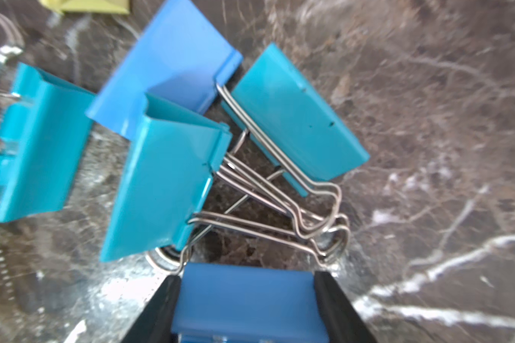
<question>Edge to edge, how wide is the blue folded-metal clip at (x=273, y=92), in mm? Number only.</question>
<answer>24</answer>
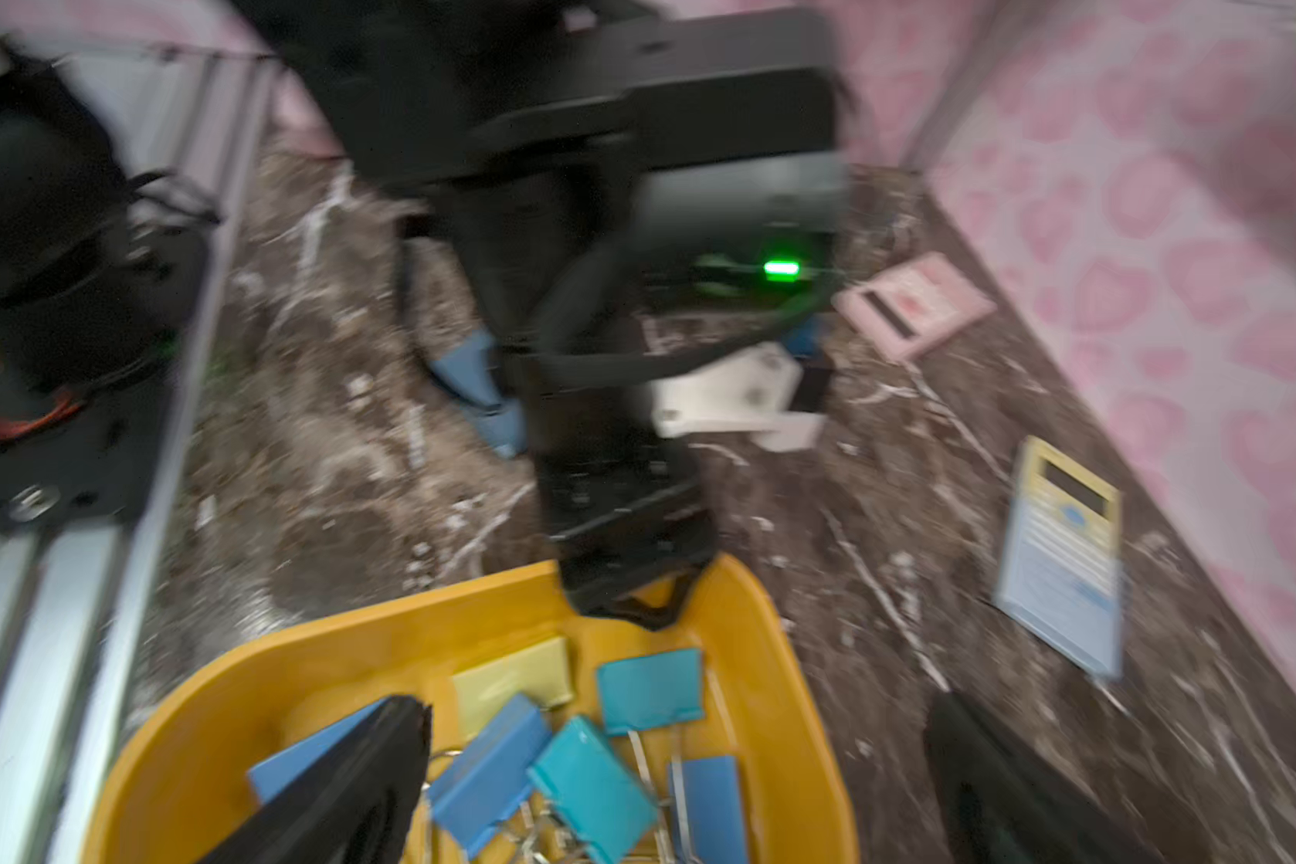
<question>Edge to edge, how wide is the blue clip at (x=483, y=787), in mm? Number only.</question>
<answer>34</answer>
